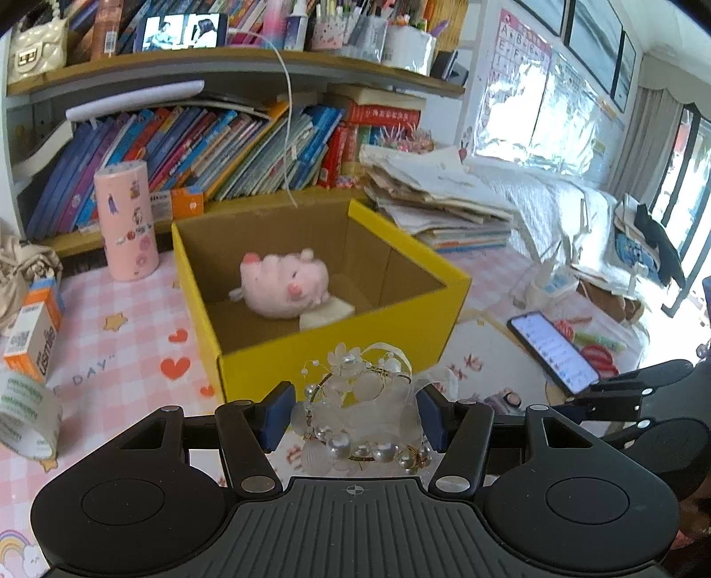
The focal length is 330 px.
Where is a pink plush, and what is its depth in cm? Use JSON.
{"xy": [285, 285], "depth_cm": 34.0}
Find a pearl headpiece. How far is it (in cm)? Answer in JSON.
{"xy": [362, 416], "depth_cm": 13.4}
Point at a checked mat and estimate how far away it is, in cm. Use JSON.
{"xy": [129, 347], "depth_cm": 31.9}
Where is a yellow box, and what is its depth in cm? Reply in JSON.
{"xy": [285, 361], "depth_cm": 22.1}
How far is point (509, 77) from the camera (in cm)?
107.0
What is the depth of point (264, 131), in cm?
54.5
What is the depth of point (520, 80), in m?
1.107
